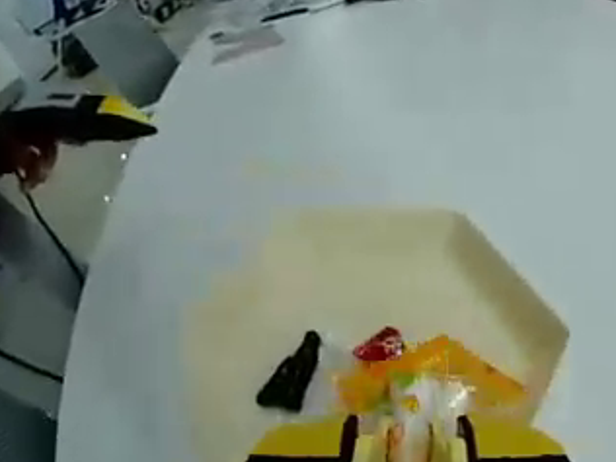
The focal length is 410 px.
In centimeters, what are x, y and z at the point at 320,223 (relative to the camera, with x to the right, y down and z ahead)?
(0.9, -0.5, 29.1)

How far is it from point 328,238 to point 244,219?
3.94 inches

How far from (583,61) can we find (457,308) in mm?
519

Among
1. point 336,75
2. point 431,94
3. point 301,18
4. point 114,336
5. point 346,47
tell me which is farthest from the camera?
point 301,18

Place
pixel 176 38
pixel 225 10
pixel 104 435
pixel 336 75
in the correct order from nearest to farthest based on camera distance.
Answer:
pixel 104 435
pixel 336 75
pixel 225 10
pixel 176 38

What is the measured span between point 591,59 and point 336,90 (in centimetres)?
41.2

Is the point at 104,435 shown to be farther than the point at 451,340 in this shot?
Yes

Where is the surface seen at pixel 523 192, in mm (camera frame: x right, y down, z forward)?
(178, -34, 309)

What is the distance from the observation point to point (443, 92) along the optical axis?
0.470 metres

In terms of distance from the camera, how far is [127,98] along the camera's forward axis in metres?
1.203

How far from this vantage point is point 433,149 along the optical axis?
379 mm

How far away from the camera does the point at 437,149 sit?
1.248ft

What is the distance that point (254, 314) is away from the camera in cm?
27.3

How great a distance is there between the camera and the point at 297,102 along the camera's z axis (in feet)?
1.721

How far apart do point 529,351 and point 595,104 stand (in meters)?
0.374

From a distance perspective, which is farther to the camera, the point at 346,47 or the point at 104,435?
the point at 346,47

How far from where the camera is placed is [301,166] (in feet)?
1.327

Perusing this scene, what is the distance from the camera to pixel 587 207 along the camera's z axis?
0.279 meters

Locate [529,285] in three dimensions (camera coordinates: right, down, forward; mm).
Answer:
(121, 31, 204)

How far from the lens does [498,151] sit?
358mm

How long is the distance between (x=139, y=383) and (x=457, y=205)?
278 millimetres

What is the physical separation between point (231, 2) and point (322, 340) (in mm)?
1360

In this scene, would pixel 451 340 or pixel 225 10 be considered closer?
pixel 451 340
